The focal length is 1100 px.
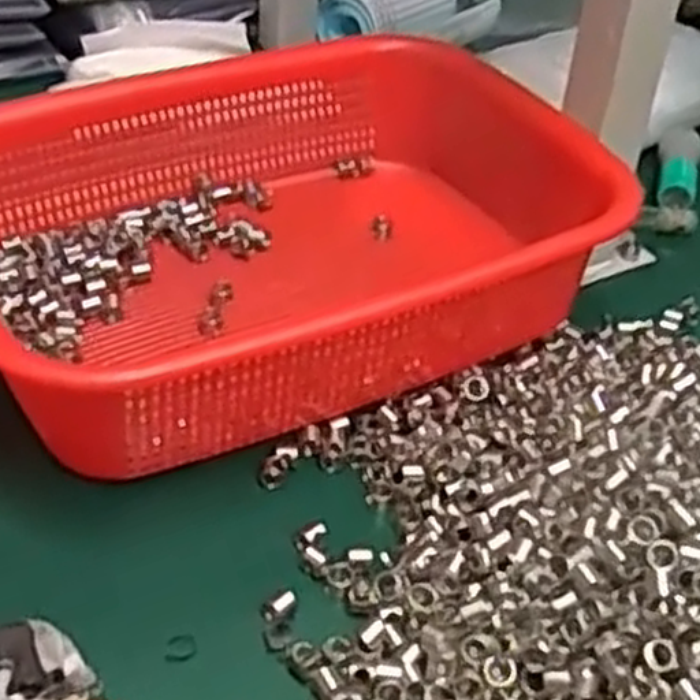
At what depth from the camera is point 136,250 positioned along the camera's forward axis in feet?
1.707

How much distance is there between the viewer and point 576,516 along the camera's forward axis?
38.5cm

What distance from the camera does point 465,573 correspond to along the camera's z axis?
38.2cm

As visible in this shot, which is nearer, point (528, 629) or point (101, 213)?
point (528, 629)

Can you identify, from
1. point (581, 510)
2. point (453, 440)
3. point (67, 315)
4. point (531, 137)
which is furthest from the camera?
point (531, 137)

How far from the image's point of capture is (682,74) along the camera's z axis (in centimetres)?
67.2

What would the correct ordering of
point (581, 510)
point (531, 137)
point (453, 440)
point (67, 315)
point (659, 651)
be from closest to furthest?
1. point (659, 651)
2. point (581, 510)
3. point (453, 440)
4. point (67, 315)
5. point (531, 137)

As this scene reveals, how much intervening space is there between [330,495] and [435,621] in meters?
0.076

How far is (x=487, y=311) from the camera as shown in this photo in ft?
1.583

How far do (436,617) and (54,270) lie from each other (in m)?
0.247

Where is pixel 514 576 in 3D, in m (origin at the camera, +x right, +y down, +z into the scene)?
(0.056, 0.077, 0.375)

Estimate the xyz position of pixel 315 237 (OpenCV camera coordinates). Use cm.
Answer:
(-1.7, -5.6, 54.7)

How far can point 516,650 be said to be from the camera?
358 mm

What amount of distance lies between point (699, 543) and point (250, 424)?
0.170 m

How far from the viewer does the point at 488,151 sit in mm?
552

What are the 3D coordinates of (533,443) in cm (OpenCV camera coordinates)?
(7.0, 3.5, 41.7)

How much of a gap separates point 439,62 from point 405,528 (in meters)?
0.266

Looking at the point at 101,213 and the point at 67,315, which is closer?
the point at 67,315

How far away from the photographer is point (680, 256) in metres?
0.725

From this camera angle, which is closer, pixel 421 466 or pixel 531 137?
pixel 421 466

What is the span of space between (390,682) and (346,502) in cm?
8.6

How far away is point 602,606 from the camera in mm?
361
